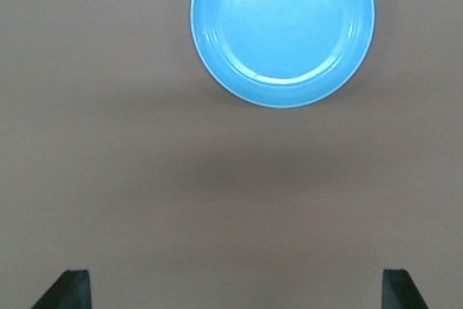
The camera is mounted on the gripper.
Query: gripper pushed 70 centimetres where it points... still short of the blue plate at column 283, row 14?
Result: no
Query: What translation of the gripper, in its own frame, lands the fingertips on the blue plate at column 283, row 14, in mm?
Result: 26 millimetres right; 115 millimetres up; 393 millimetres forward
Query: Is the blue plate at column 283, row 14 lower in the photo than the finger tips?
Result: no
